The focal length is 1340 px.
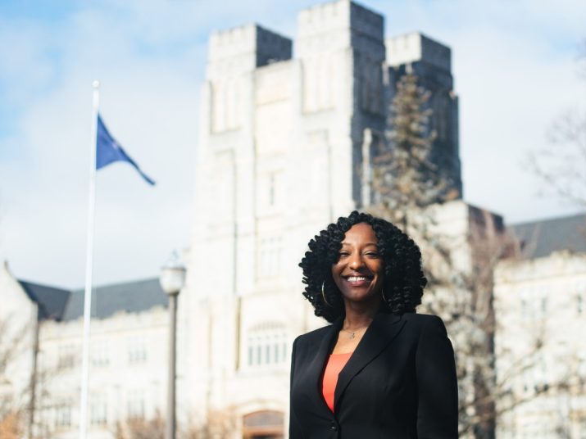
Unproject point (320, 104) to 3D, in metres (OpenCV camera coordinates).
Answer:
(1.30, -5.35, 62.21)

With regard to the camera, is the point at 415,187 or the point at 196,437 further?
the point at 196,437

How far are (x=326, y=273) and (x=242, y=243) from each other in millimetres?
58118

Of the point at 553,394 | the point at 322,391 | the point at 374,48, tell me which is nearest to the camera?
the point at 322,391

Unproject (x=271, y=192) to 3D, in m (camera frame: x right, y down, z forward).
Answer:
(-1.00, -1.25, 62.94)

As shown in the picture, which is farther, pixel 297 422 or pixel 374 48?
pixel 374 48

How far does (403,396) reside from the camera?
4.84 metres

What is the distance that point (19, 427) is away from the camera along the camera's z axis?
4806 cm

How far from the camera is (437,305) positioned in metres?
41.9

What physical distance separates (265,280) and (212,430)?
8.95 m

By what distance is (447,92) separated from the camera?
69.1m

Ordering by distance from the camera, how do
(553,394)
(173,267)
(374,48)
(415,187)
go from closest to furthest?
1. (173,267)
2. (415,187)
3. (553,394)
4. (374,48)

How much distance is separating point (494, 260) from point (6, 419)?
18.3 metres

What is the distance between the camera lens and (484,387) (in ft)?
131

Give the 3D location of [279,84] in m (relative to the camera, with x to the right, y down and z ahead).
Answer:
(-0.63, -6.48, 64.38)

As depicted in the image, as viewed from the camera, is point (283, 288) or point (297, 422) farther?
point (283, 288)

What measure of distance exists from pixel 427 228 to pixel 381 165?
19.8 metres

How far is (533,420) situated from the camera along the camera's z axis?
57.5 metres

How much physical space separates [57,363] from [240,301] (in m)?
17.1

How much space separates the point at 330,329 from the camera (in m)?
5.23

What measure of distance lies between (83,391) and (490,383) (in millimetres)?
22451

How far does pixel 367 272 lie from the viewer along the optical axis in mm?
5131

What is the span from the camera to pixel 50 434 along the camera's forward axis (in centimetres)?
5700
